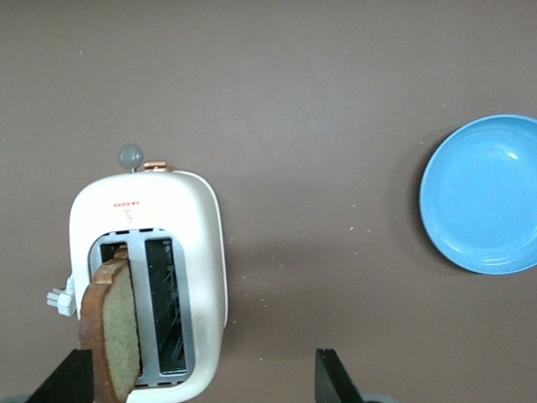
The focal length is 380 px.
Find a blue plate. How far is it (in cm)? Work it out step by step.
Location: (484, 192)
Endpoints: (478, 119), (478, 272)
Span in the image = 272 - 119 = 153 px
Physical span: about 19.2 cm
Depth = focal length * physical span / span in the image = 380 * 19.2 / 153 = 47.7 cm
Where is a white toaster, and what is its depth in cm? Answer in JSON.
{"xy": [198, 267], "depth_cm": 34.6}
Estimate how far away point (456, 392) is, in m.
0.509
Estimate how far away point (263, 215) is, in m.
0.498
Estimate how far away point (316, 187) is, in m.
0.493
